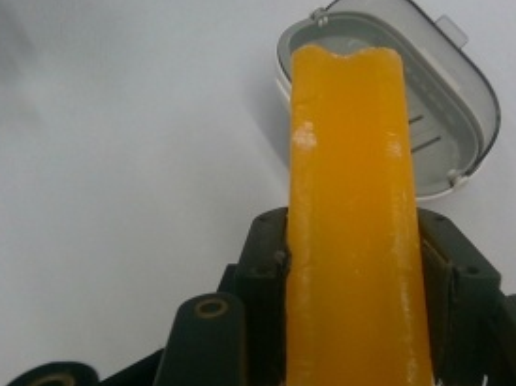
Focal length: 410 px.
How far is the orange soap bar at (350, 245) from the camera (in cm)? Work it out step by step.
Real size ≈ 2.7 cm
Opposite edges: (288, 247), (418, 243)
Size in the image = sqrt((418 - 288)^2 + (247 - 243)^2) = 130 px
Distance from the camera = focal length * real size / size in the image = 410 * 2.7 / 130 = 8.5 cm
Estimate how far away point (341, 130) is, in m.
0.095
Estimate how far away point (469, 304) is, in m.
0.075
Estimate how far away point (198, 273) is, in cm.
23.5
